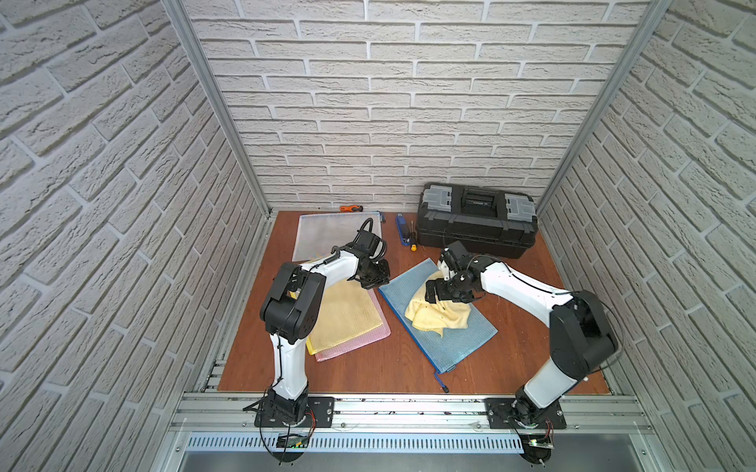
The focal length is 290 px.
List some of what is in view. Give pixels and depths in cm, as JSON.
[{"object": "orange handled screwdriver", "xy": [352, 208], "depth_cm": 123.1}]
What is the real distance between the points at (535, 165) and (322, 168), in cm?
82.4
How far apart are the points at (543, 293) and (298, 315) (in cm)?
45.1
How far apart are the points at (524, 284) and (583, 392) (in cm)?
50.4
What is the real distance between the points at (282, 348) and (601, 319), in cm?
58.0
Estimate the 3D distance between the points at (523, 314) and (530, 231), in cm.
27.5
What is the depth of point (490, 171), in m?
1.13
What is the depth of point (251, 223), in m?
1.16
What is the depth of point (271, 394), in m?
0.65
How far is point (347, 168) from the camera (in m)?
1.10
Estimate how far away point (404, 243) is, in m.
1.12
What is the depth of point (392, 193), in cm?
120.6
